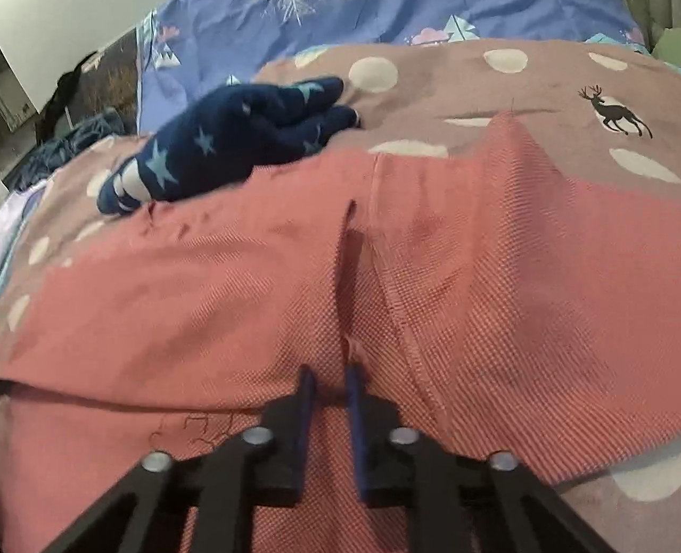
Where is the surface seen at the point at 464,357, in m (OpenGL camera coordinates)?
(0.040, -0.025, -0.097)

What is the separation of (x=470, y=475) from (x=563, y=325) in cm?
6.2

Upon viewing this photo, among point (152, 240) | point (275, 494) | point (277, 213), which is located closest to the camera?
point (275, 494)

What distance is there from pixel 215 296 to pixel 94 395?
0.096m

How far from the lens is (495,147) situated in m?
0.129

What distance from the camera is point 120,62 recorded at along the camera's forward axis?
2.497ft

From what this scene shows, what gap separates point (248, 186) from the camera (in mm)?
227

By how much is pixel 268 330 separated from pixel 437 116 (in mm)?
332

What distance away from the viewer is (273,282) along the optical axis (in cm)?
14.4

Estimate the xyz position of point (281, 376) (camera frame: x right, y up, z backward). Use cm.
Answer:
(-2.2, -3.7, -11.7)

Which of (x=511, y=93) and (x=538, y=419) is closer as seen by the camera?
(x=538, y=419)

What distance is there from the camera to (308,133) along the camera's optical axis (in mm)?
296

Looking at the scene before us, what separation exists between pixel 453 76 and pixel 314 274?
1.295 feet

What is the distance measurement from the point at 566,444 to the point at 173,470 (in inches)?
4.37

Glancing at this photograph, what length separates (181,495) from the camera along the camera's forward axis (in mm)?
59

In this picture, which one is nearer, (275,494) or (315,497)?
(275,494)

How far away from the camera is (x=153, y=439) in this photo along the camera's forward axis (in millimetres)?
118

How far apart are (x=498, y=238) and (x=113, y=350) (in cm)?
20.0

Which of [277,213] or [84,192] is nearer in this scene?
[277,213]

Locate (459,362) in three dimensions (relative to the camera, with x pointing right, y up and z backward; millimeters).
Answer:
(38, -27, -98)

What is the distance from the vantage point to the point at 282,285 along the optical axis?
0.139m

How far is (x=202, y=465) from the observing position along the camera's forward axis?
6.7cm

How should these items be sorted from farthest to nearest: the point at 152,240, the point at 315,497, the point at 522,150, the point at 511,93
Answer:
the point at 511,93, the point at 152,240, the point at 522,150, the point at 315,497
